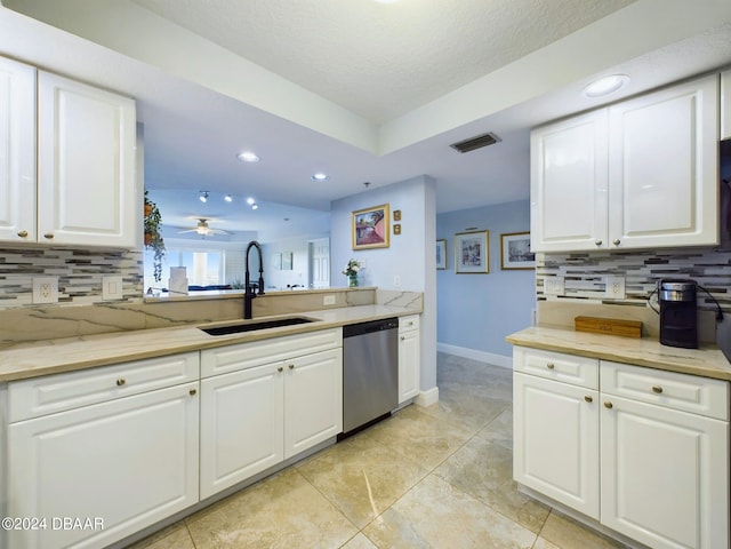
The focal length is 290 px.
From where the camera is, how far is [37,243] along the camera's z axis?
1343mm

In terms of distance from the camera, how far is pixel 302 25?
1.38 meters

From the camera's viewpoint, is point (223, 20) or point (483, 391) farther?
point (483, 391)

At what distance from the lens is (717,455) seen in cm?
112

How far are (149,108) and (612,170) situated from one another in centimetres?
258

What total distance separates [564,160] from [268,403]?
2.28 m

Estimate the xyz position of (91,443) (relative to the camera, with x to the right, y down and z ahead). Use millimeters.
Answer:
(-1129, 696, 1214)

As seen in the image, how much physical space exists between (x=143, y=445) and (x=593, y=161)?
8.88 ft

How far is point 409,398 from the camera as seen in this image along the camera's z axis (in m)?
2.72

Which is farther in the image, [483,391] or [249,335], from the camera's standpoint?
[483,391]

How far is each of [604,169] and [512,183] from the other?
1.56 meters

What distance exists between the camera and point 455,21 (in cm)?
136

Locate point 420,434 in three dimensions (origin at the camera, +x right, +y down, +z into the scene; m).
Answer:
(0.44, 1.26, 2.32)

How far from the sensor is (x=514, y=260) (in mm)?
3889

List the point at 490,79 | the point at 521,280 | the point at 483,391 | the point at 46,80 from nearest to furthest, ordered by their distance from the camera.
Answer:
the point at 46,80 < the point at 490,79 < the point at 483,391 < the point at 521,280

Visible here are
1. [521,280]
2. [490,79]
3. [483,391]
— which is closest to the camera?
[490,79]

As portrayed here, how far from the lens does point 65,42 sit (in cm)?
120

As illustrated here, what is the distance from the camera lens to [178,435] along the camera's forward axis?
143 cm

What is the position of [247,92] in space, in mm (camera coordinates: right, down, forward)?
(-649, -1000, 1614)

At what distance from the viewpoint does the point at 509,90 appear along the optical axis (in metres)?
1.65

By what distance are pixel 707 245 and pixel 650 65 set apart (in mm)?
867

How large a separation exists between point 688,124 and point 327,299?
2560 millimetres
